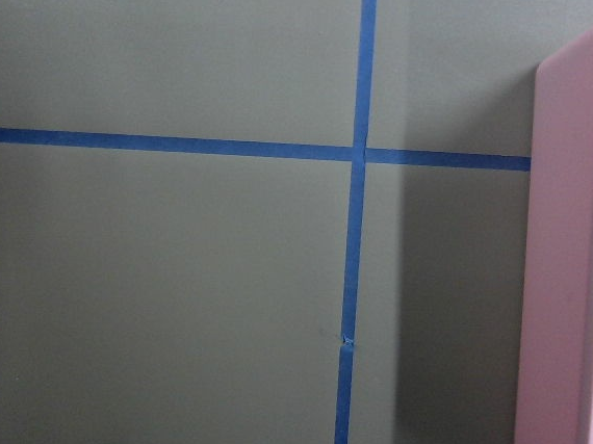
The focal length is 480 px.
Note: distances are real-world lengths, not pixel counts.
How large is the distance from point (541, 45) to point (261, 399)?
31.5 centimetres

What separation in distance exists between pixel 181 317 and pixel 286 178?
125 millimetres

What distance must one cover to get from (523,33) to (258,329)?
0.272 m

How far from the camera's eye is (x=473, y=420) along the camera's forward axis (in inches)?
13.78

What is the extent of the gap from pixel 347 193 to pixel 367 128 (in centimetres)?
4.7

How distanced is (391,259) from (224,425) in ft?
0.567

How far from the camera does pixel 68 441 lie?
0.354 meters

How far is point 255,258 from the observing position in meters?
0.342

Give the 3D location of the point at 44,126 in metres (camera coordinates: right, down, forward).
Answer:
(-0.173, -0.066, 0.335)

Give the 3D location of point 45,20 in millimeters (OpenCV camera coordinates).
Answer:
(-168, -135, 329)

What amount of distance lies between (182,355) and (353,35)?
0.829ft

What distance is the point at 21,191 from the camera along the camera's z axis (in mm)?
339

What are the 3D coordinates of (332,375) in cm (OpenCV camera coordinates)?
(2.6, 11.2, 34.9)

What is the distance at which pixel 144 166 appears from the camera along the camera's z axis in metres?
0.337

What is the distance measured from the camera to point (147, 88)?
13.07 inches

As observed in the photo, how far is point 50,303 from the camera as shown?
0.346m

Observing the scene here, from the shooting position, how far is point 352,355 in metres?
0.347

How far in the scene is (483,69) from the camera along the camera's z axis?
32.8 cm
